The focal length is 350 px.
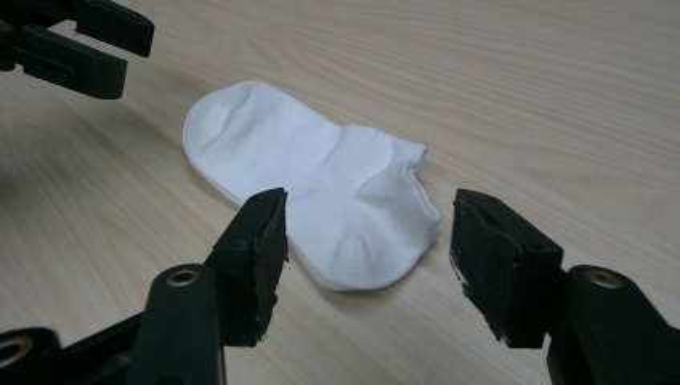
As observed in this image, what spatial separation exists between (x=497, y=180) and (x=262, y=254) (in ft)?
0.55

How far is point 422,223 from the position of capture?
0.17m

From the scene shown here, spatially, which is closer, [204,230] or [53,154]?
[204,230]

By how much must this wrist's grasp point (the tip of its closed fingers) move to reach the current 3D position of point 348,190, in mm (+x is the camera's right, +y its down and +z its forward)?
(-4, -8, 81)

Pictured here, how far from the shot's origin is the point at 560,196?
0.19 meters

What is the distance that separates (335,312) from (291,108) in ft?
0.46

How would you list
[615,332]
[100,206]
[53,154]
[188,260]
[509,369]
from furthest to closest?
[53,154]
[100,206]
[188,260]
[509,369]
[615,332]

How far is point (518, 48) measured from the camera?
271 millimetres

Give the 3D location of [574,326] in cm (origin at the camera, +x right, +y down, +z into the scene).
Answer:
(4.0, 2.3, 5.9)

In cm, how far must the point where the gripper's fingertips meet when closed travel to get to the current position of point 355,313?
7.1

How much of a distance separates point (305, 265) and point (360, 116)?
0.386 ft

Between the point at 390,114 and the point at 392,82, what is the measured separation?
1.40 inches

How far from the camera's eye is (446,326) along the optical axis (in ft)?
0.51

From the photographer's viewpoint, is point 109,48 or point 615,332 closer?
point 615,332

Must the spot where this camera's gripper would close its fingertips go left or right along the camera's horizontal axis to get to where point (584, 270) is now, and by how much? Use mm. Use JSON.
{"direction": "right", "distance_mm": 39}

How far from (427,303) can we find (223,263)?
11.8cm

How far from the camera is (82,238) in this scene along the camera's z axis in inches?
8.06

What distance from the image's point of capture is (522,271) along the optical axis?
0.07 meters

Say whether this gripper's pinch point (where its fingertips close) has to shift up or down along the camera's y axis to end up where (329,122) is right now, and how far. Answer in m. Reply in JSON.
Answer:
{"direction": "up", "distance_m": 0.052}

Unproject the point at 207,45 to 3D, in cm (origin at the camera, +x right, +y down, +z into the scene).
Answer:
(-12.3, -13.7, 32.3)

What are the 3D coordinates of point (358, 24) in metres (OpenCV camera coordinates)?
(0.017, -0.152, 0.317)

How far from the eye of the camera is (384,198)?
0.18m

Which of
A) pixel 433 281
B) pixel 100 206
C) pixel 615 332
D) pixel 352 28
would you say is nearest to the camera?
pixel 615 332

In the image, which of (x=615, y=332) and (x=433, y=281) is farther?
(x=433, y=281)

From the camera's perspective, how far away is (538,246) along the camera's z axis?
69mm

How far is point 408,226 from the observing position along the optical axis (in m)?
0.18

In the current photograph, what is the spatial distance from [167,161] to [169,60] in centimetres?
13.2
